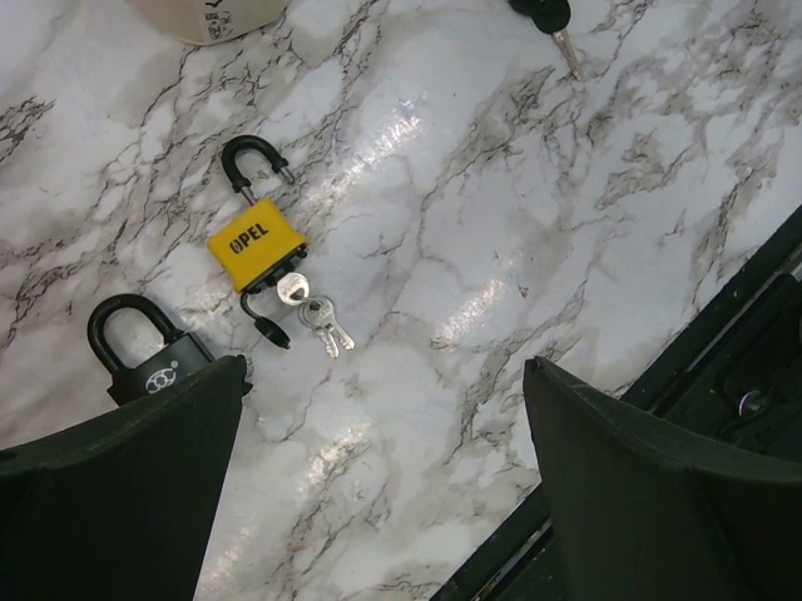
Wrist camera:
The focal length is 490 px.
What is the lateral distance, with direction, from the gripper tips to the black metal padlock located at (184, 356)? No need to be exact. Left: 113 mm
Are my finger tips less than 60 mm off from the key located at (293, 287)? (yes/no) No
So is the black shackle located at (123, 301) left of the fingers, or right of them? Left
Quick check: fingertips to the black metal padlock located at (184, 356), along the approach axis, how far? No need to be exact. Roughly 69 mm
